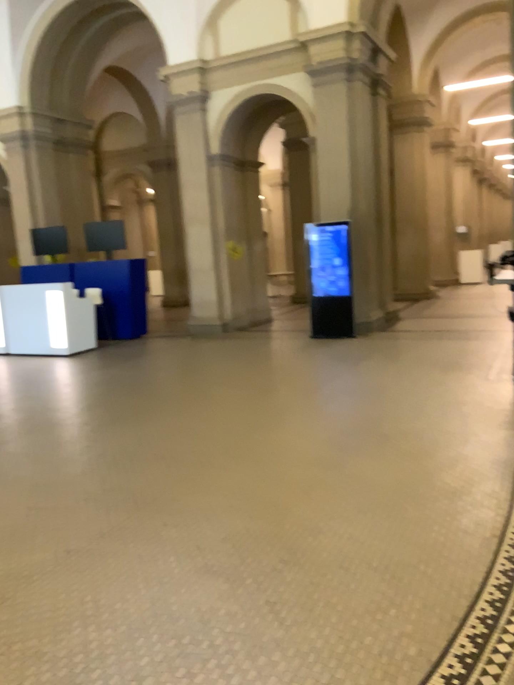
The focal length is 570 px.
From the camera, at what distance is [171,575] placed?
2590 millimetres

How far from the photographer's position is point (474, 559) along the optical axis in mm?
2545

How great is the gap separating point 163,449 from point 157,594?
1848mm

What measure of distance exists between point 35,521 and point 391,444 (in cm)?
236

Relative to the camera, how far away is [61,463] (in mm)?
4121

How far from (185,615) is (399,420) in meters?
2.70

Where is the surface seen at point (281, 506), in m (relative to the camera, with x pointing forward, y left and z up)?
(3.22, -0.13, -0.93)

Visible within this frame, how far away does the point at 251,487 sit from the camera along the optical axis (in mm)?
3500

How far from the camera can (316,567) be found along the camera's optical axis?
2.57 meters

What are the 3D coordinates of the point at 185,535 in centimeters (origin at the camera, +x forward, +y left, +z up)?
(295, 38, -100)

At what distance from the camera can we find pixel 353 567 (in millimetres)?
2551

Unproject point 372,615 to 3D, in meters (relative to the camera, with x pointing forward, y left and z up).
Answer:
(2.22, -0.44, -1.06)

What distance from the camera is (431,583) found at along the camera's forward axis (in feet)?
7.85

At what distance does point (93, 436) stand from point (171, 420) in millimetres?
667

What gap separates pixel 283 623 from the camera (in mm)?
2203

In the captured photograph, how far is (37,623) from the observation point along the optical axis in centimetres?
232
